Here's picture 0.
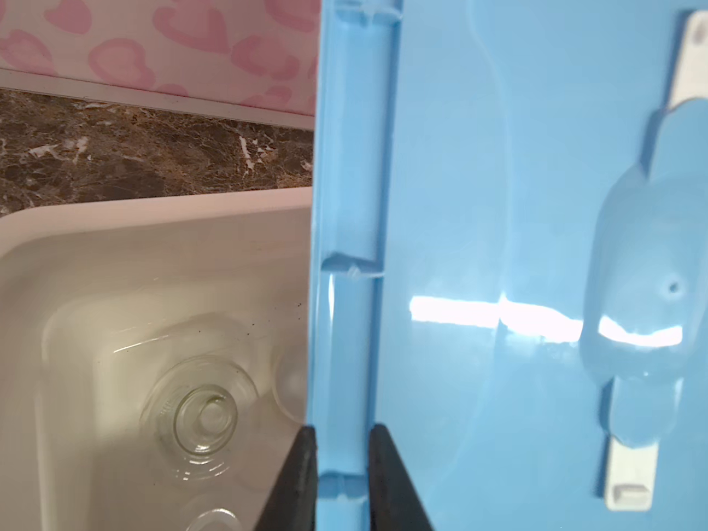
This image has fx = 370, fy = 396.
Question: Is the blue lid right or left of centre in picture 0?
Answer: Right.

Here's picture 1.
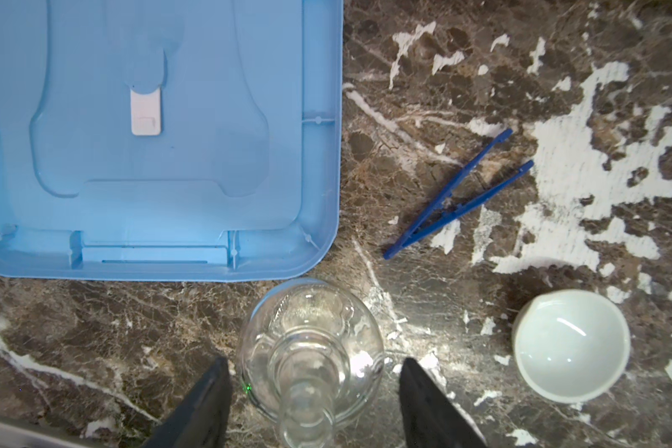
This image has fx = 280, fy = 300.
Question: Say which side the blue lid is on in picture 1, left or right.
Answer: Left.

